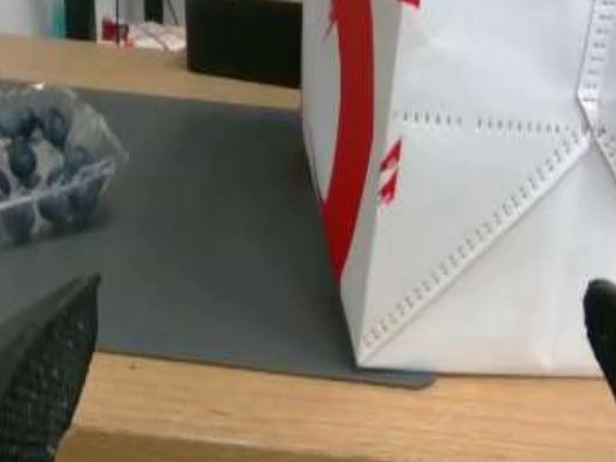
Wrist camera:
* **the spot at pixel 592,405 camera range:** 28 centimetres
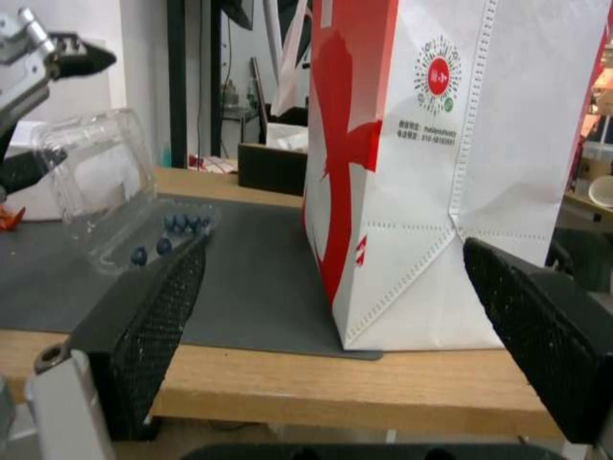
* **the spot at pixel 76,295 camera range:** 33 centimetres
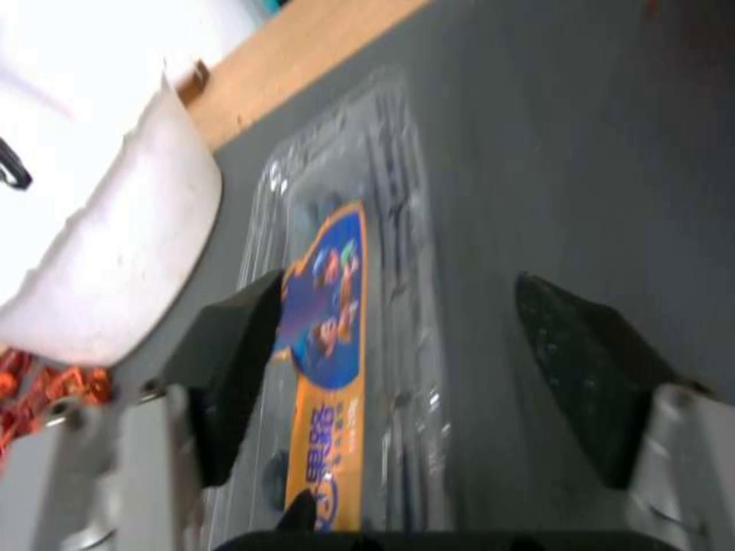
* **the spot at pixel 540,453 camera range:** 13 centimetres
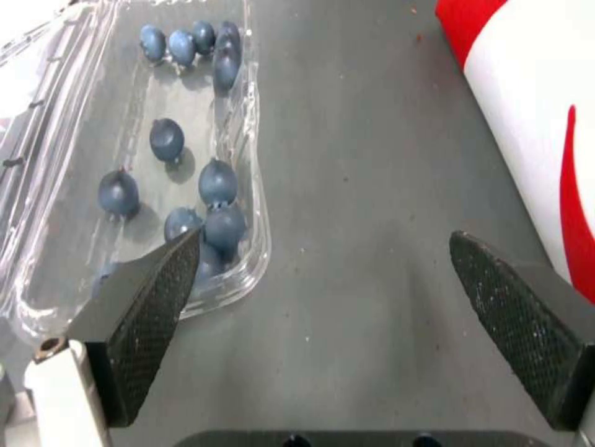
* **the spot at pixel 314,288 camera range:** 15 centimetres
